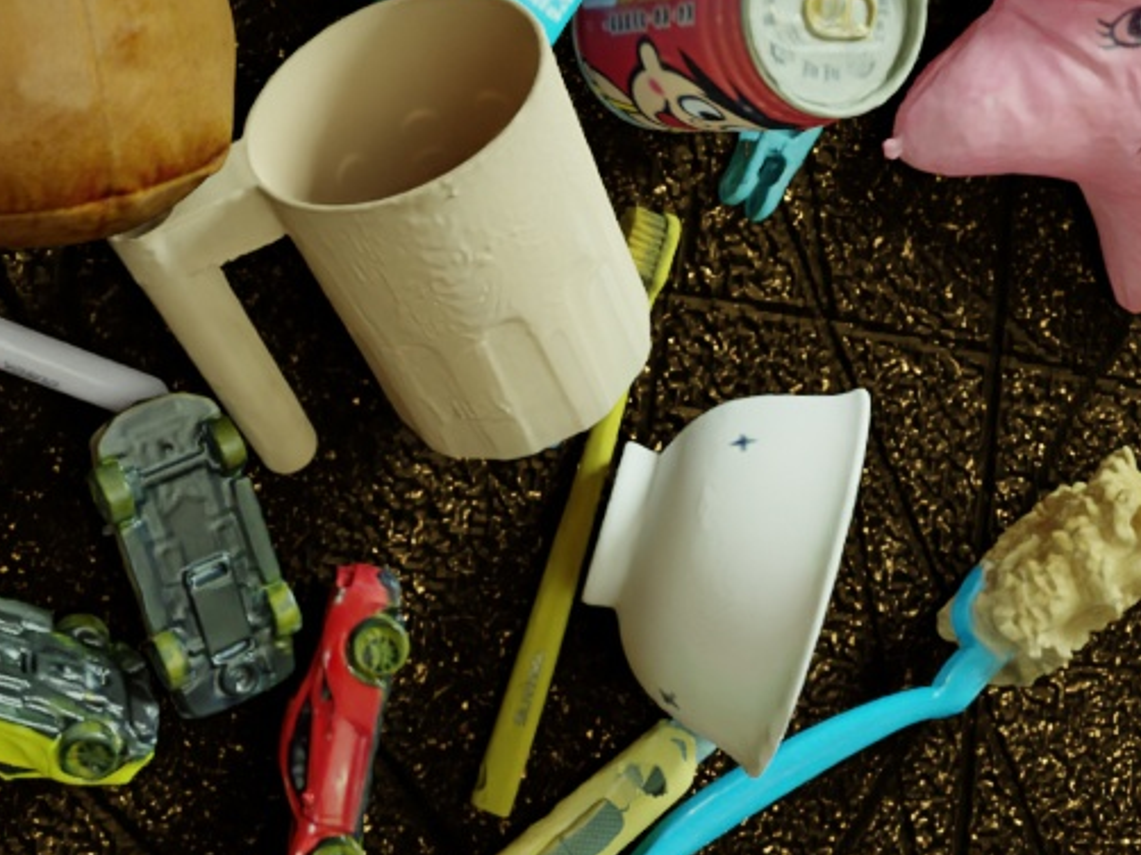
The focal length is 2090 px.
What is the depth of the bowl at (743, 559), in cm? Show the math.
Edge pixels: (855, 390), (750, 772)
Actual size across the line of sight ≈ 11.7 cm
Size in the image = √((855 − 750)² + (772 − 390)²) = 396 px
Depth = focal length × actual size ÷ size in the image = 2090 × 11.7 ÷ 396 = 61.8 cm
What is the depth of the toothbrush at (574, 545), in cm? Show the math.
Edge pixels: (659, 211), (482, 811)
Actual size across the line of sight ≈ 19.1 cm
Size in the image = √((659 − 482)² + (811 − 211)²) = 626 px
Depth = focal length × actual size ÷ size in the image = 2090 × 19.1 ÷ 626 = 63.8 cm
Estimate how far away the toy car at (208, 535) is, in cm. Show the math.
Edge pixels: (145, 400), (253, 697)
Actual size across the line of sight ≈ 8.7 cm
Size in the image = √((253 − 145)² + (697 − 400)²) = 316 px
Depth = focal length × actual size ÷ size in the image = 2090 × 8.7 ÷ 316 = 57.5 cm
